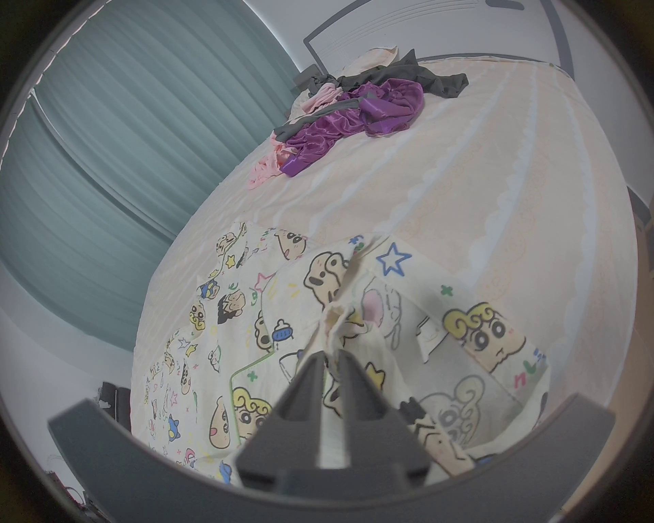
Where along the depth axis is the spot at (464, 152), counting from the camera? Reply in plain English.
The spot at (464, 152) appears at a camera distance of 14.4 centimetres.

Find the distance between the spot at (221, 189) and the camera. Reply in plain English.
The z-distance from the camera to the spot at (221, 189) is 76.9 centimetres.

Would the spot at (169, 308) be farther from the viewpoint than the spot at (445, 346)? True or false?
true

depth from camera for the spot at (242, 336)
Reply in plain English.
By my estimate, the spot at (242, 336) is 16.3 centimetres from the camera.

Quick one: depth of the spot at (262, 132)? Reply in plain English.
From the viewpoint of this photo, the spot at (262, 132) is 121.6 centimetres away.

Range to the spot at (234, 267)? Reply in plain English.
The camera is separated from the spot at (234, 267) by 24.8 centimetres.

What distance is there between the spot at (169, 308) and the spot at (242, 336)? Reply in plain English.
The 3D distance between the spot at (169, 308) and the spot at (242, 336) comes to 38.9 centimetres.

